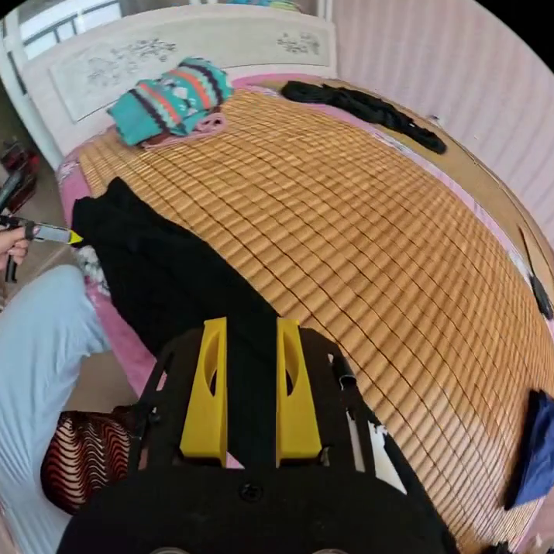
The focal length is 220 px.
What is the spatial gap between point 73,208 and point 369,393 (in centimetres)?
76.2

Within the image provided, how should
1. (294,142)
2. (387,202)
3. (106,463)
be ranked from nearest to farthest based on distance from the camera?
(106,463), (387,202), (294,142)

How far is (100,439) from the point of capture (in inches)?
10.56

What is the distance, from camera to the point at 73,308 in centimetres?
29.5

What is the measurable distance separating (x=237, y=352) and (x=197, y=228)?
24.2 centimetres

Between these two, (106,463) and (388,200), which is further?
(388,200)

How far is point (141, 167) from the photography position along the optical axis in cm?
50.2

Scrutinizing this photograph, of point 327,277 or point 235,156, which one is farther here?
point 235,156

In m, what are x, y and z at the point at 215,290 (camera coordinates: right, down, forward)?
(-0.087, 0.018, 0.303)

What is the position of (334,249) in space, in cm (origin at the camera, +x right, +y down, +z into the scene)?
(10.3, -5.2, 39.1)

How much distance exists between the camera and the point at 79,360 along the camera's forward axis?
0.951 feet

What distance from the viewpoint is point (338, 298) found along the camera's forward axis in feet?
1.106

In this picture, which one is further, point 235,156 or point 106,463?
point 235,156

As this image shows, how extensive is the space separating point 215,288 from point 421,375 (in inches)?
13.58

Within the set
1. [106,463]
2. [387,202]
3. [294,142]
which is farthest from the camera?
[294,142]

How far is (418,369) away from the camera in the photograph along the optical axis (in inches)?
11.08

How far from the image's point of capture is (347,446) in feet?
0.169

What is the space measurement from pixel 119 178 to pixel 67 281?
31.1 centimetres

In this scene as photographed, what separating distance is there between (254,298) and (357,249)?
0.221m

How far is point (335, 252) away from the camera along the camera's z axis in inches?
15.19

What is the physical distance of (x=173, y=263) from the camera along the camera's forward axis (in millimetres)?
324

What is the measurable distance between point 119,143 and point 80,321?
27.51 inches

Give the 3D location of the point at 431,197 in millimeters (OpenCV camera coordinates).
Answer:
(446, -246, 534)
